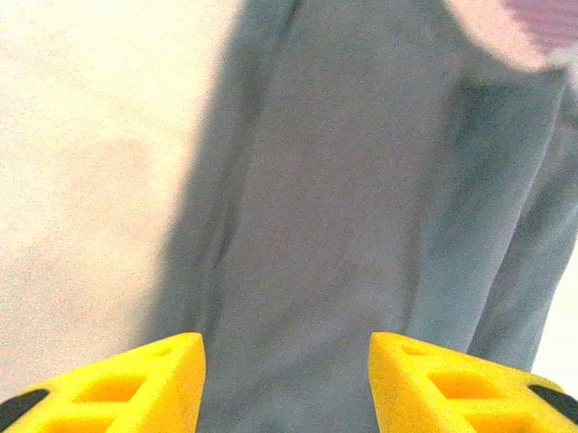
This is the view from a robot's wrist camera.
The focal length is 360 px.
Prompt: How much more must the gripper move forward for its fingers to be level with the shirt at column 361, row 226? [inches] Reply in plain English.
Response: 3.4 inches along the approach axis.

Prompt: How far do I need to slide sideways to line up with the shirt at column 361, row 226? [inches] Reply in plain English.
Response: Roughly 1.5 inches right.

